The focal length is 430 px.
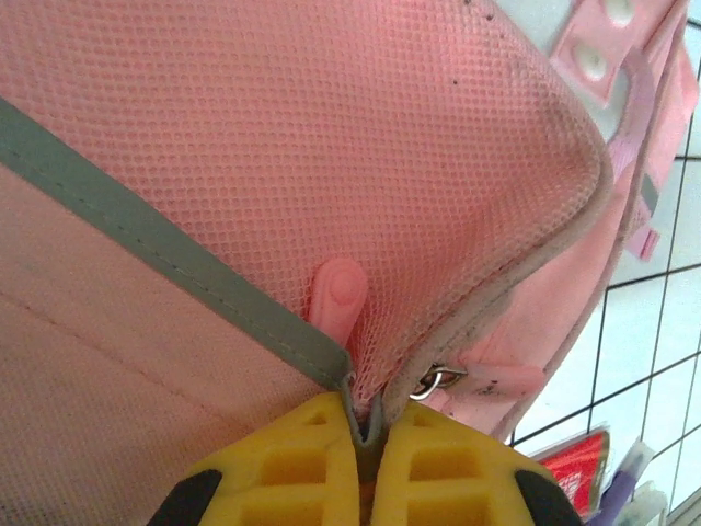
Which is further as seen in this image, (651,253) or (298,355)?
(651,253)

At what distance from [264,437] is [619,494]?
1.490 ft

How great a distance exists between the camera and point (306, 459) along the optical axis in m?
0.071

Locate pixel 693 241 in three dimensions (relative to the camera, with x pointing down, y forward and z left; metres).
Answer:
(-0.022, 0.401, -0.323)

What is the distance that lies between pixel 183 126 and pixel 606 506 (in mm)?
475

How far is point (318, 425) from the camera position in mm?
77

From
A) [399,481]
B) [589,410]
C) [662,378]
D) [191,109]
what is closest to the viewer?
[399,481]

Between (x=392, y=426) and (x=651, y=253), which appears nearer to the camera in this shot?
(x=392, y=426)

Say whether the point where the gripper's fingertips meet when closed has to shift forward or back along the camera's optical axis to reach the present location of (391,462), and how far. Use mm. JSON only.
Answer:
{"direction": "back", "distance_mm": 28}

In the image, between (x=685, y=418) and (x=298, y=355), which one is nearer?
(x=298, y=355)

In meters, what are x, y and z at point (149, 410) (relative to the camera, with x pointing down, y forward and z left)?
(0.029, 0.086, 0.040)

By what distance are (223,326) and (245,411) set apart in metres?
0.020

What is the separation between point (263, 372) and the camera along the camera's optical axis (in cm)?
9.1

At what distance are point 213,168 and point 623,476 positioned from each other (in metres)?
0.480

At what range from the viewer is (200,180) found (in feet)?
0.276

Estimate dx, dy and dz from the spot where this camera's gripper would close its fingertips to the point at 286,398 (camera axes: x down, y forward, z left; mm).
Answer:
(-5, 0, 15)

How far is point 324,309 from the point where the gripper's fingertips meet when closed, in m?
0.025

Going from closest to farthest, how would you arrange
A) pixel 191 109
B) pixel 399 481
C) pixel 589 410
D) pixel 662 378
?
pixel 399 481 < pixel 191 109 < pixel 589 410 < pixel 662 378

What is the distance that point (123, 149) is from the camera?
0.256 ft

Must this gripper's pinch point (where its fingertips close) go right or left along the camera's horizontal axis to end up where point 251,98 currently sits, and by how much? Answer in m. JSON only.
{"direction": "left", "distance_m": 0.021}

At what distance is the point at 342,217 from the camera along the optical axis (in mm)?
99

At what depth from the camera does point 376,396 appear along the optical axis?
8.2 centimetres

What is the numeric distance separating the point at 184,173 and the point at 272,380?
46mm

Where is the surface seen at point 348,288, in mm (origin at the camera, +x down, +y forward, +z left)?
(5, 100, 0)

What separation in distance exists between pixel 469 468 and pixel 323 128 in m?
0.071

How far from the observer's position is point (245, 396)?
92 mm

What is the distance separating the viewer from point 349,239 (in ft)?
0.331
